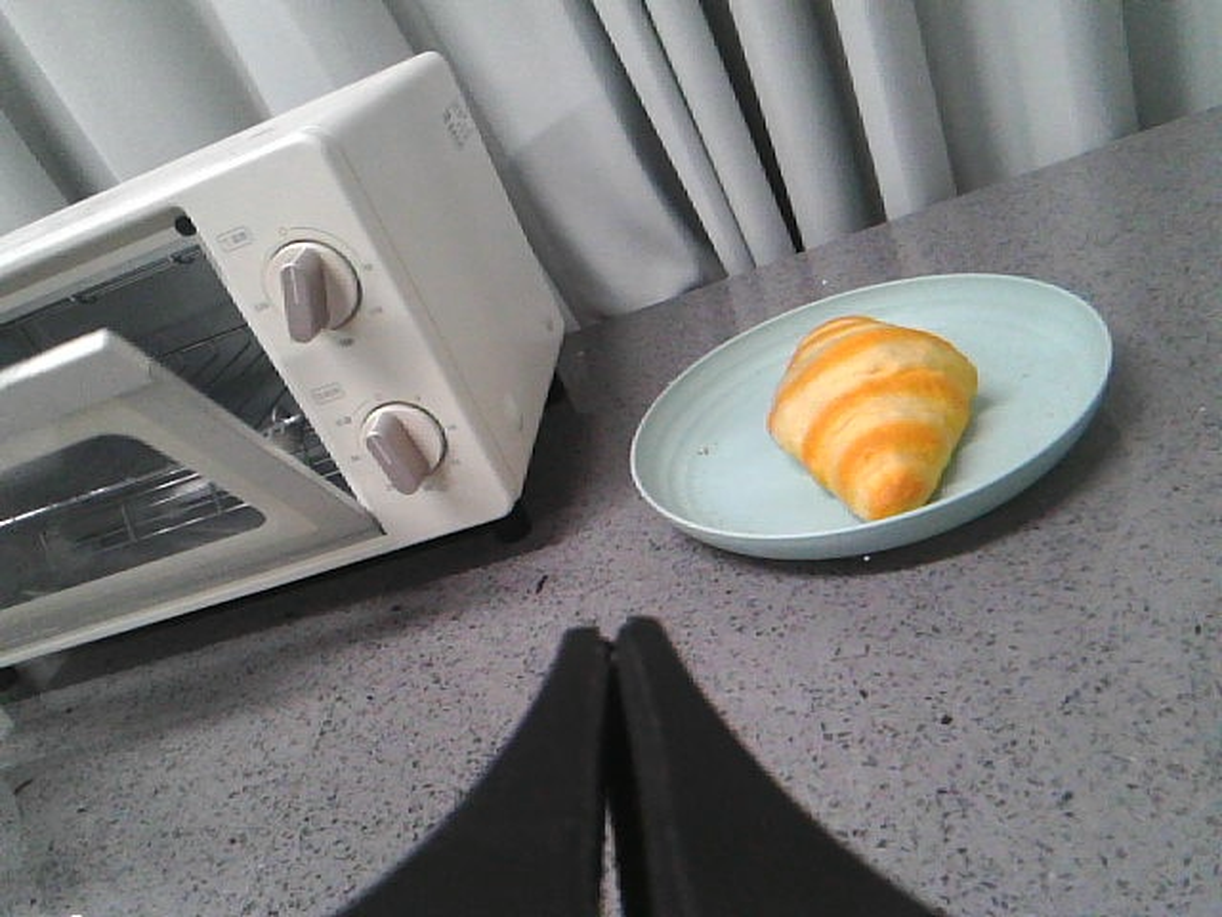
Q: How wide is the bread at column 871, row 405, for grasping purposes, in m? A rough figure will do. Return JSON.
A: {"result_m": 0.08}
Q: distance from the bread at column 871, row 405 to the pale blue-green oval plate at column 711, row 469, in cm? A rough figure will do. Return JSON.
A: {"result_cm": 10}
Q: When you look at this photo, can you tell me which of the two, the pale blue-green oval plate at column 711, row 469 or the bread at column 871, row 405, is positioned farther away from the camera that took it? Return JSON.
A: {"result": "pale blue-green oval plate"}
